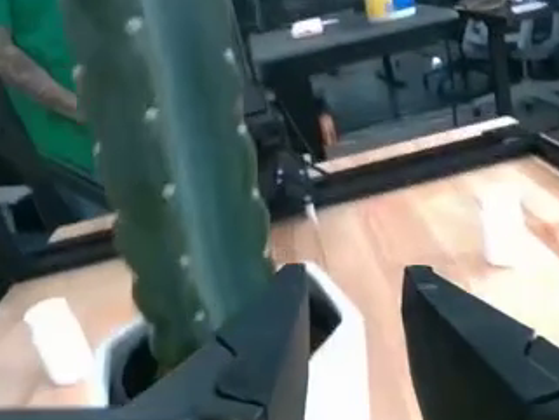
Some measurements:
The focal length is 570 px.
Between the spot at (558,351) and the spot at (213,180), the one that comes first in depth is the spot at (558,351).
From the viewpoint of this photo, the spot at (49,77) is 145.4cm away.
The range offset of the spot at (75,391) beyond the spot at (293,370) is 44.0cm.
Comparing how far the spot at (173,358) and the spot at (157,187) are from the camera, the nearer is the spot at (157,187).
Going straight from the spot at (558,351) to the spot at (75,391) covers 52.2cm.
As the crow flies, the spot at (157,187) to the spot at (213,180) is 2.4cm.
